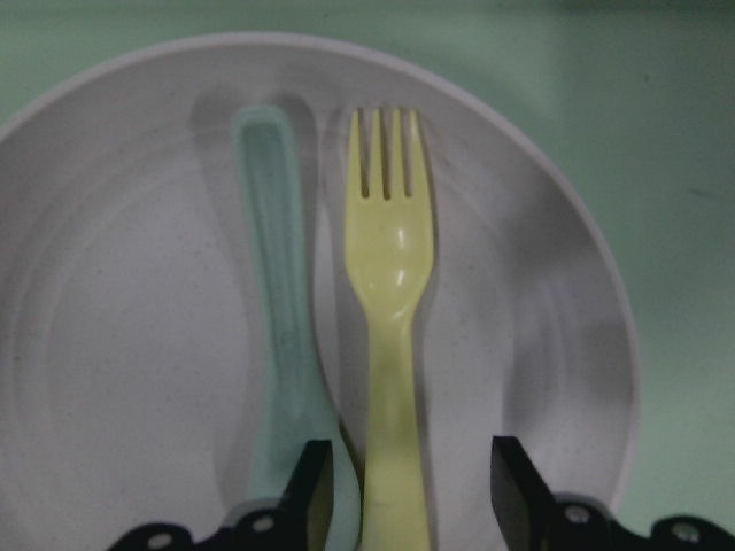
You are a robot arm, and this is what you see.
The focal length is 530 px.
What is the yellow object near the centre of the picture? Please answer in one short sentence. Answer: It is a fork.
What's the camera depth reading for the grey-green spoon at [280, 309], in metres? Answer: 0.161
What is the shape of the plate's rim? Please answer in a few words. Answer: Round and curved
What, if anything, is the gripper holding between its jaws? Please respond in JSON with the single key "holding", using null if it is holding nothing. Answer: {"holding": null}
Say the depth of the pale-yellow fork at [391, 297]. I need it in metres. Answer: 0.155
